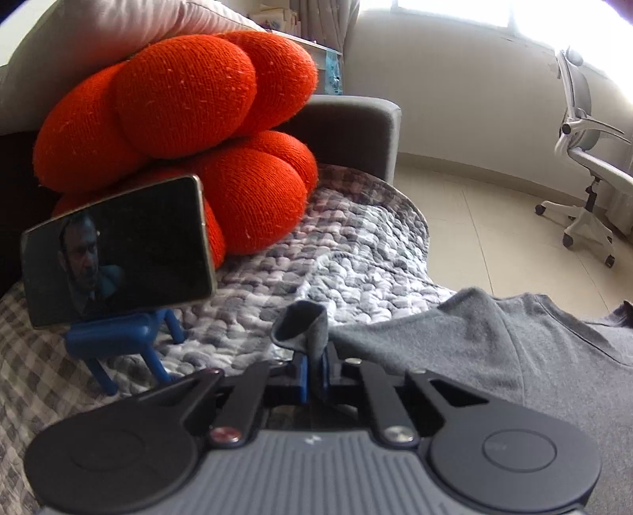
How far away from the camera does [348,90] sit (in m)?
1.58

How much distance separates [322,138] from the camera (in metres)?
0.41

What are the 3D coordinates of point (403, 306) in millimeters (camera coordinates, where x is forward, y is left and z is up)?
(240, -77, -23)

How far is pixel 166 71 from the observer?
0.15m

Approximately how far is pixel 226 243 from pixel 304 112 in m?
0.27

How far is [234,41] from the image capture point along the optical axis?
0.21m

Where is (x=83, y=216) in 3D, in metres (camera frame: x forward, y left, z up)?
(0.150, 0.152, 0.042)

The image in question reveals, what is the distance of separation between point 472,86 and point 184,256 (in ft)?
6.32

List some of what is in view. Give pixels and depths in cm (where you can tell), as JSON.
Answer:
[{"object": "orange knotted cushion", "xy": [198, 131], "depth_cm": 20.2}, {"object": "quilted grey-and-white bed cover", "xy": [348, 258], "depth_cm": 29.5}, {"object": "phone", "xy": [119, 250], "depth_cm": 15.6}, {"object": "grey T-shirt", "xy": [495, 357]}, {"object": "blue stand", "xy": [123, 345], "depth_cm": 14.9}]

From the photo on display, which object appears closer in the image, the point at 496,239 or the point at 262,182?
the point at 262,182

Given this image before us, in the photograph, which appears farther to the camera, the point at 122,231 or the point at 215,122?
the point at 215,122

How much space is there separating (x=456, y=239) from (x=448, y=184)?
2.149 ft

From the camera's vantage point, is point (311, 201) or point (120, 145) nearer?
point (120, 145)

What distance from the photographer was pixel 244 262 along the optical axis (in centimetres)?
30.0

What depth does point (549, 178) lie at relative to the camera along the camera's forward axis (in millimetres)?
1416

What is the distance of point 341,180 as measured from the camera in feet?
1.42

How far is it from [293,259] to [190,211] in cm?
14.5

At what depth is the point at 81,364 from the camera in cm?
18.1
